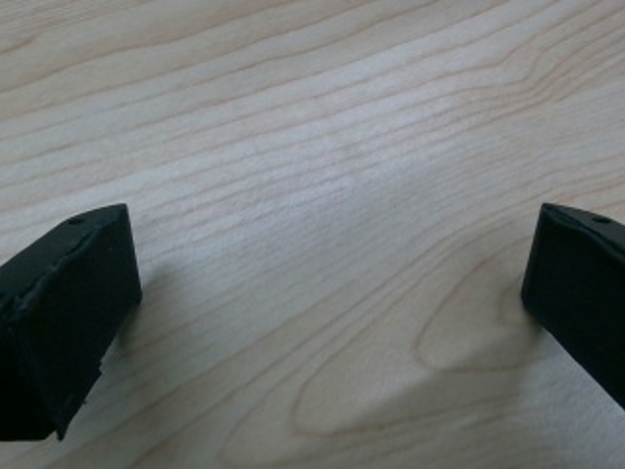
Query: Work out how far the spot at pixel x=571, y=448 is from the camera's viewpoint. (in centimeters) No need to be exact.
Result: It's roughly 9 centimeters from the lens.
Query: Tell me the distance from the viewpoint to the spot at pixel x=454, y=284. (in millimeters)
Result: Depth: 99 millimeters.
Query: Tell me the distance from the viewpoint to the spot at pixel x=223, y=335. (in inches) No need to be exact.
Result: The depth is 4 inches.
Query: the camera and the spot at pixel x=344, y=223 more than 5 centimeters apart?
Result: yes
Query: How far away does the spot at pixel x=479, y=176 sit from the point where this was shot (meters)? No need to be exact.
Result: The spot at pixel x=479, y=176 sits about 0.11 meters away.
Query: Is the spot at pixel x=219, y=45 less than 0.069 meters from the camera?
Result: no
